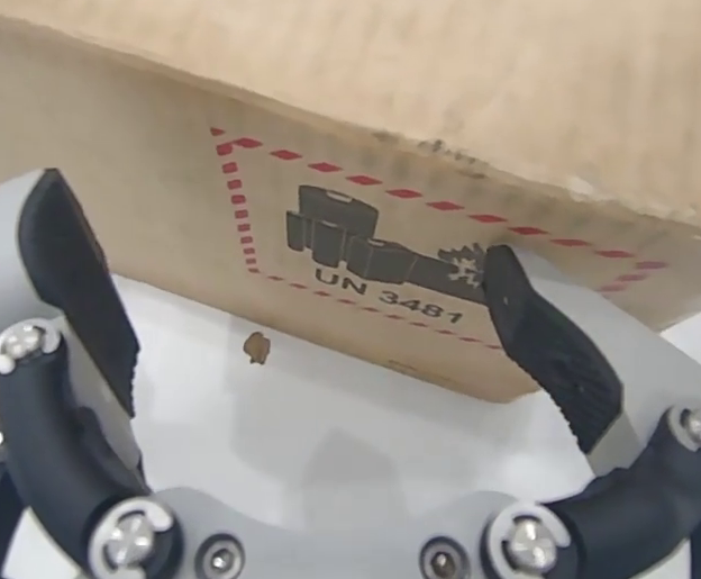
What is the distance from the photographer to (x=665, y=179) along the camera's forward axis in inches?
3.66

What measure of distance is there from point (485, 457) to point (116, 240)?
0.561ft

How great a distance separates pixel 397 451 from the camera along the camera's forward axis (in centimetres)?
23.3

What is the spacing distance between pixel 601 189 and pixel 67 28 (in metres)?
0.10

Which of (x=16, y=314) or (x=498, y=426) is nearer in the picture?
(x=16, y=314)

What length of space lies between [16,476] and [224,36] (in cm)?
7.7

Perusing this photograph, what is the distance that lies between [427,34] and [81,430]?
0.09 m

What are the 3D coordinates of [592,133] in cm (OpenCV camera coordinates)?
(4.3, -2.8, 9.4)

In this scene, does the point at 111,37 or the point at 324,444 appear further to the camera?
the point at 324,444

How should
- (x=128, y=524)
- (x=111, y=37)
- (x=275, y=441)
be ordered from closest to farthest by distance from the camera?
(x=128, y=524)
(x=111, y=37)
(x=275, y=441)

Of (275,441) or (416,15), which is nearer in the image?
(416,15)

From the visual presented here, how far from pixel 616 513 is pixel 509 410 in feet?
0.57

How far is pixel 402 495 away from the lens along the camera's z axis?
22.9cm

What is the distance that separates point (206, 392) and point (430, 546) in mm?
179

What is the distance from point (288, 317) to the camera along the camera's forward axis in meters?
0.22

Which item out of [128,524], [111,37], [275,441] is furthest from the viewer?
[275,441]

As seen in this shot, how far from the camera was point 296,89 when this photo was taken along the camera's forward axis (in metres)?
0.09

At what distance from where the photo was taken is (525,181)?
0.09m

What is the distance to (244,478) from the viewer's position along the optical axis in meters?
0.22

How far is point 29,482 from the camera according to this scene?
2.88 inches

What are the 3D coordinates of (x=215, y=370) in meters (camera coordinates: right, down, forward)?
(-0.057, 0.034, 0.236)

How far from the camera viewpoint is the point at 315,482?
0.23 metres

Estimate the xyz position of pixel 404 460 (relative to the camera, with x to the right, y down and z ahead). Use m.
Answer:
(0.022, 0.068, 0.232)
